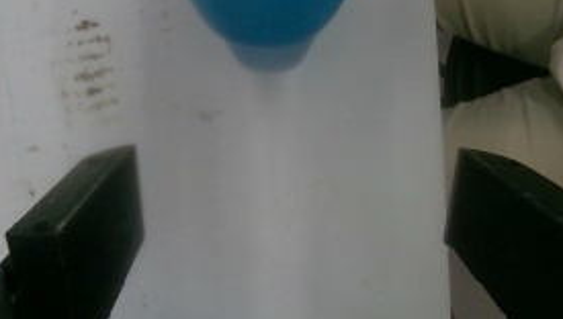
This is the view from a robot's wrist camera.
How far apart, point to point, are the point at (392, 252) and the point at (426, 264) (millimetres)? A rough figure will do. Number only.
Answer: 27
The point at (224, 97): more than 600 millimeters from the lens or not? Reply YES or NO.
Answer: NO.
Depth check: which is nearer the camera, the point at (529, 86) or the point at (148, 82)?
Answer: point at (148, 82)
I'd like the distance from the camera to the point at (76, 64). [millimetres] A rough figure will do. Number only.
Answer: 299
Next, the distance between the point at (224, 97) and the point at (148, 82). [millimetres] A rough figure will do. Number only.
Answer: 54
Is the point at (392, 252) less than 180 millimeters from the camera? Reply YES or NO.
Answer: NO.
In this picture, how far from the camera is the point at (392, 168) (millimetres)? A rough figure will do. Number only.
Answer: 317
